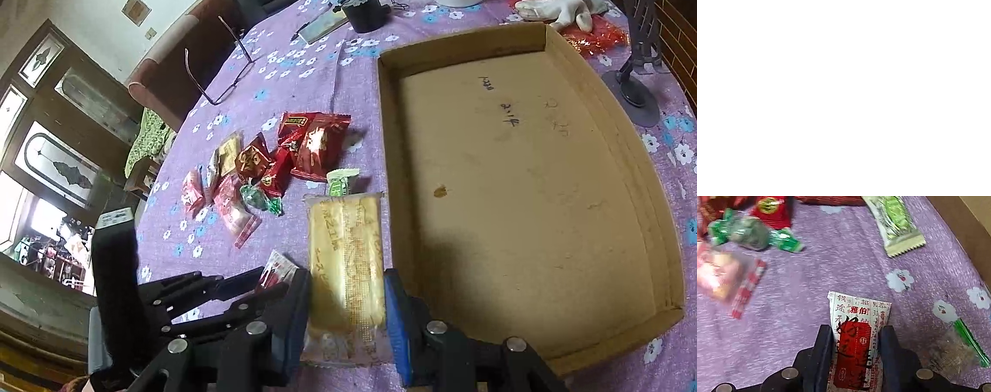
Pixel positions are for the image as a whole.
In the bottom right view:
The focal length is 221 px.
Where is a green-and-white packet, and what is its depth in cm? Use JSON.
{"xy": [893, 220], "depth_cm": 15.8}
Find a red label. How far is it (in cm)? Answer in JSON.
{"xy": [853, 355], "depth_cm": 11.2}
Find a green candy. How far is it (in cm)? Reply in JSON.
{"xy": [747, 233], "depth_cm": 13.3}
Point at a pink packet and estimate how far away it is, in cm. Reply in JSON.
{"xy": [697, 260], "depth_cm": 11.5}
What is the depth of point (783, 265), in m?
0.146
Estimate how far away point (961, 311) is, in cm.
15.4
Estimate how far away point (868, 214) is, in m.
0.177
